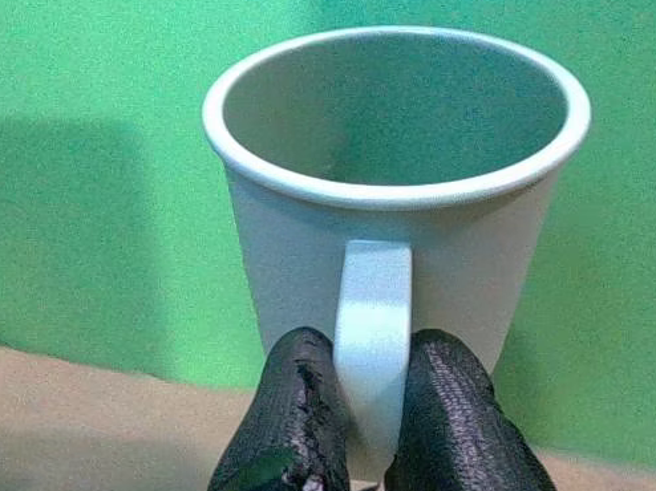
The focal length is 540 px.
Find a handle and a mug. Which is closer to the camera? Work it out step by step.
Handle: pixel (375, 296), depth ≈ 8.5 cm
Mug: pixel (393, 155), depth ≈ 16.0 cm
Depths: 8.5 < 16.0
Closer to the camera: handle
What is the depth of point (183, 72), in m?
0.279
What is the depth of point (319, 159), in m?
0.160
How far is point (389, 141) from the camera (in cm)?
15.6
